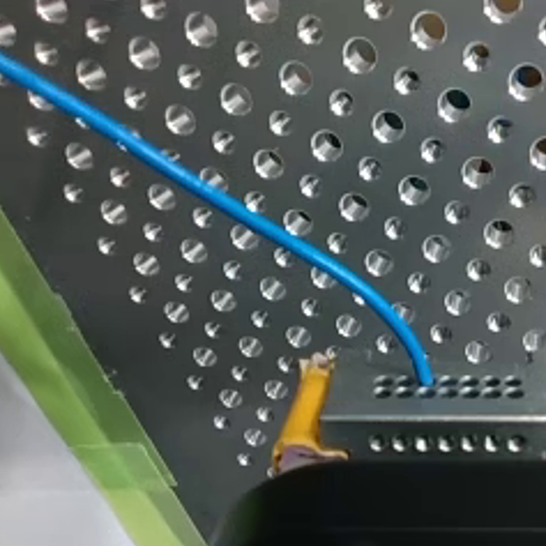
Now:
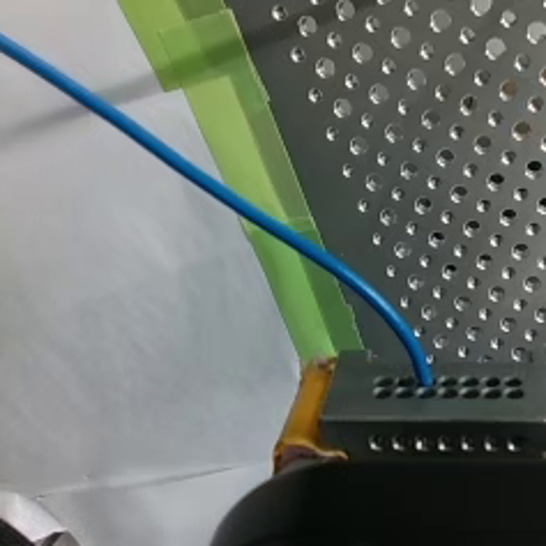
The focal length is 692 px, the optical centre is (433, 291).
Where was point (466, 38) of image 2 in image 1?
out of view
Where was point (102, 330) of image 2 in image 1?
out of view
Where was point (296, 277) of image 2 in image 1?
out of view
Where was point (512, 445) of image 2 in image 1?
moved
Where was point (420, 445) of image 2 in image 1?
moved
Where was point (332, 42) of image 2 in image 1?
out of view
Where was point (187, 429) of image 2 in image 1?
out of view
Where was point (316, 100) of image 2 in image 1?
out of view
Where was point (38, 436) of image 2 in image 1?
out of view
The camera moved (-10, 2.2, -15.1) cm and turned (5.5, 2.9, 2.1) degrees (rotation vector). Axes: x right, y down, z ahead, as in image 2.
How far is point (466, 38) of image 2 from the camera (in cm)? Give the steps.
Same point in image 1: out of view, so can't triangulate
Depth by eye: about 32.3 cm
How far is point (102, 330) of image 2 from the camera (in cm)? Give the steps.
Same point in image 1: out of view, so can't triangulate
Depth by eye: about 44.1 cm
